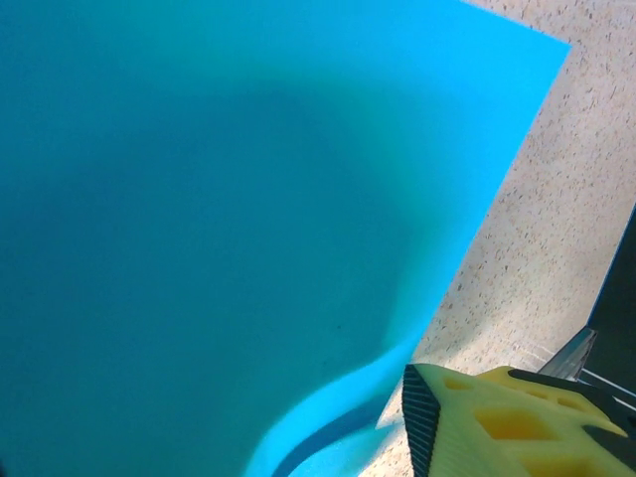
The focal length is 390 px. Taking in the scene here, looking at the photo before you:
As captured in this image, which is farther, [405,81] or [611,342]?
[611,342]

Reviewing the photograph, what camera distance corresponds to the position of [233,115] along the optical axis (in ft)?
0.30

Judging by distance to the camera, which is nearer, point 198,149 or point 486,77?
point 198,149

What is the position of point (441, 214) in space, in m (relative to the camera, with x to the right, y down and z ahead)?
(0.052, -0.010, 0.163)

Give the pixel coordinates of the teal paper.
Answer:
(229, 219)

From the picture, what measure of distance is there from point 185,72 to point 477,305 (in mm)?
193

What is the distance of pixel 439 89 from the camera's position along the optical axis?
0.14m

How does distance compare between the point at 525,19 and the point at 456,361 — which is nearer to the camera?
the point at 525,19

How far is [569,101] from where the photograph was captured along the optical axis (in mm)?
204

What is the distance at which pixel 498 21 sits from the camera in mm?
137

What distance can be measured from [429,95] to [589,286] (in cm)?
37.7

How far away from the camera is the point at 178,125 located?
0.08m

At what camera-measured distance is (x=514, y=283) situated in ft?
0.80

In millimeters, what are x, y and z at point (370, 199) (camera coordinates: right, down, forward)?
(18, -13, 131)

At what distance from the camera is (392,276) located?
6.03 inches

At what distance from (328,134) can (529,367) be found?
0.34 m

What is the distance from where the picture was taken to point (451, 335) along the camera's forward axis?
0.21 m

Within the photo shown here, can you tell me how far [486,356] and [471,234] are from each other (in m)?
0.12
